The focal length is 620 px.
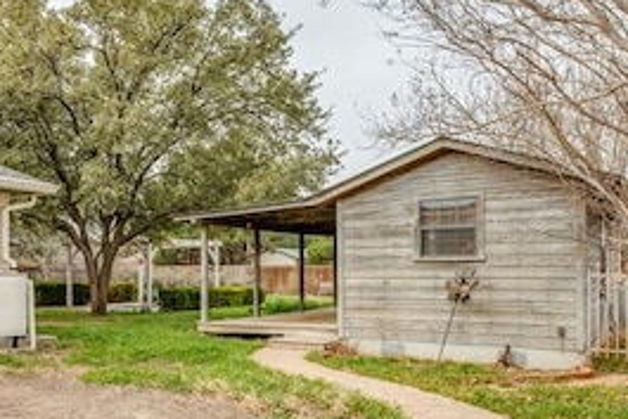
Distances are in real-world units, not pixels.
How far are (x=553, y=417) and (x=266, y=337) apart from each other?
716cm

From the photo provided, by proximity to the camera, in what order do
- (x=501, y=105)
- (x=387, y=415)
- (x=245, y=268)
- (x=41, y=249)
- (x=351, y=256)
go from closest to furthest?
(x=387, y=415) < (x=501, y=105) < (x=351, y=256) < (x=41, y=249) < (x=245, y=268)

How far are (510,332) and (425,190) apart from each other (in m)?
2.52

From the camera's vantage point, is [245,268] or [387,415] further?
[245,268]

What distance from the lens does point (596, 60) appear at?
12.3 feet

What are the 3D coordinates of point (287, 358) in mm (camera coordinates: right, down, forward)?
(-463, 2444, 9739)

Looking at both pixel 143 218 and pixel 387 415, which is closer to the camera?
pixel 387 415

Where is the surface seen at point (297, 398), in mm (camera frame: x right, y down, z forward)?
(-206, 2077, 6510)

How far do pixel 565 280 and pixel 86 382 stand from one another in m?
6.57

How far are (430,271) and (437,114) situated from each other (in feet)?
10.4

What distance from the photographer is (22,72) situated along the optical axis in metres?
15.0

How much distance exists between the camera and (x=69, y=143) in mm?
15996

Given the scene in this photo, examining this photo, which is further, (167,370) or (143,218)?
(143,218)

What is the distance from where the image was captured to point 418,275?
32.9ft

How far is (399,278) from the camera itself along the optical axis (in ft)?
33.5

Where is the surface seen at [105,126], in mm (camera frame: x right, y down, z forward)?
(-5184, -1972, 14902)

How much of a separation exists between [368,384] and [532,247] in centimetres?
330

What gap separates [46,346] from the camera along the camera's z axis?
1002 centimetres

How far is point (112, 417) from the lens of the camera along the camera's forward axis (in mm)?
5457

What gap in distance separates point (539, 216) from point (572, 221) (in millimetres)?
437

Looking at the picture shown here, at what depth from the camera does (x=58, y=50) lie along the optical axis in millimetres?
15411

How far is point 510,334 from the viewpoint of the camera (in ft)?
30.4

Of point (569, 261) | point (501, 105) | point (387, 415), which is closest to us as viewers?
point (387, 415)
